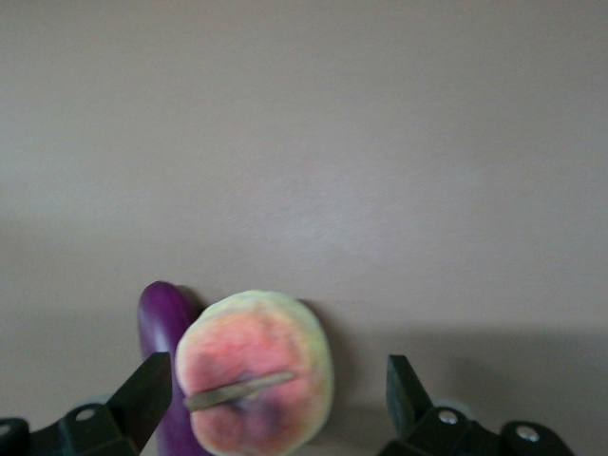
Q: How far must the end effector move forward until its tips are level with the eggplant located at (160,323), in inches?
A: 2.0 inches
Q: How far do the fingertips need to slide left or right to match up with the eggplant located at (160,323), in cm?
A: left by 7.4 centimetres
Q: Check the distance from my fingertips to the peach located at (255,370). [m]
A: 0.013 metres
